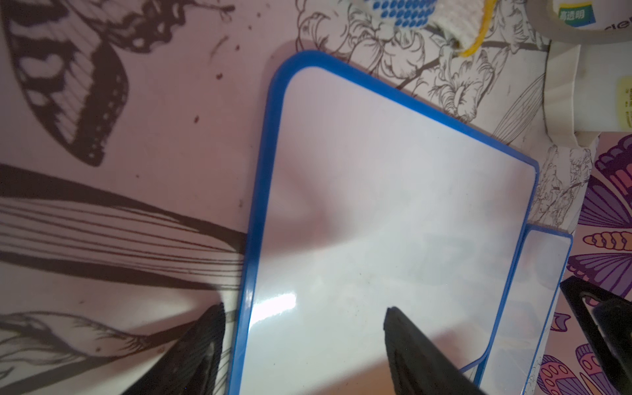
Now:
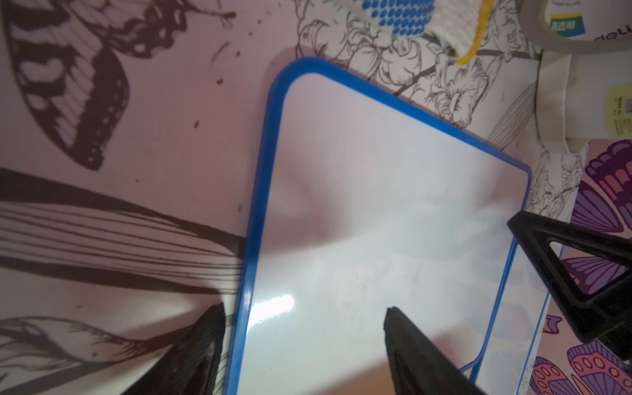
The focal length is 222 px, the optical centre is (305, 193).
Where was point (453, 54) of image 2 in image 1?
[458, 46]
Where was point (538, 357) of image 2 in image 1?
[546, 355]
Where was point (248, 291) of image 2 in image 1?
[249, 289]
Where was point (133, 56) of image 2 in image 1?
[132, 51]
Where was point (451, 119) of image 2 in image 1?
[456, 113]
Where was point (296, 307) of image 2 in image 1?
[298, 305]
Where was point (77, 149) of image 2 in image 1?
[78, 145]
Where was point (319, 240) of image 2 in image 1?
[321, 236]
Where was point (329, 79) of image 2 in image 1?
[330, 73]
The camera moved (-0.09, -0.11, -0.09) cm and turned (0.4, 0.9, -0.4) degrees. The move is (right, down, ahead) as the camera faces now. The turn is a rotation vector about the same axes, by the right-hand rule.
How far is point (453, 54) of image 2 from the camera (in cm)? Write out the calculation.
Match in image 1: (458, 46)
Lens distortion: small, but non-square pixels can throw off triangulation
Depth ≈ 13.5 cm
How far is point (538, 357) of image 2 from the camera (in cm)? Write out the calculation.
Match in image 1: (546, 355)
Lens distortion: small, but non-square pixels can throw off triangulation
Depth ≈ 43.0 cm
